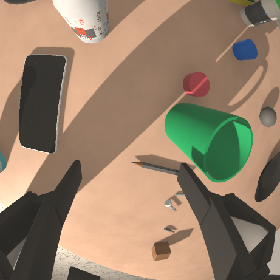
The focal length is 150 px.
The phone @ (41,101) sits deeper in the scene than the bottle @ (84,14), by 8.7 cm.
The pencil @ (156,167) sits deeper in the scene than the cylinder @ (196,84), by 4.6 cm.
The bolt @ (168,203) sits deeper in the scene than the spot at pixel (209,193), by 17.4 cm.
